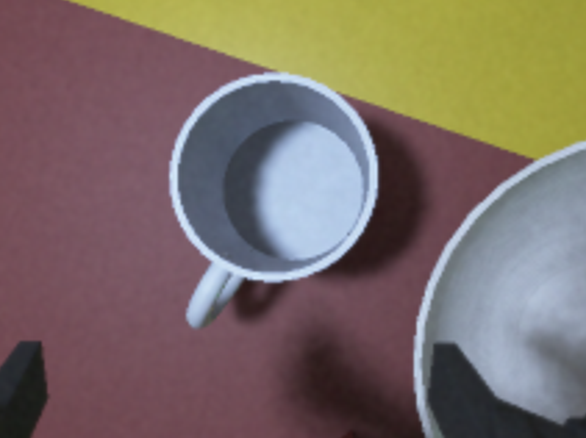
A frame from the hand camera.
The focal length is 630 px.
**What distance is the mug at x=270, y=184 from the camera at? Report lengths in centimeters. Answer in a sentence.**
The camera is 34.1 centimeters from the mug at x=270, y=184.

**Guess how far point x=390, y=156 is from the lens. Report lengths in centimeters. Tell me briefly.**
Around 34.0 centimeters.

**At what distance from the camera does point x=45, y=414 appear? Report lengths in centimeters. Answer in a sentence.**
I'd say 35.4 centimeters.

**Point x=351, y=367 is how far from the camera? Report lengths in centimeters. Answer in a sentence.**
It's about 34.1 centimeters away.

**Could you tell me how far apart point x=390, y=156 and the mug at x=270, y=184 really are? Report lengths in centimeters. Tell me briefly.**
roughly 6.5 centimeters

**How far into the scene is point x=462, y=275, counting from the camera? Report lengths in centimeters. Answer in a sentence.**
I'd say 30.4 centimeters.

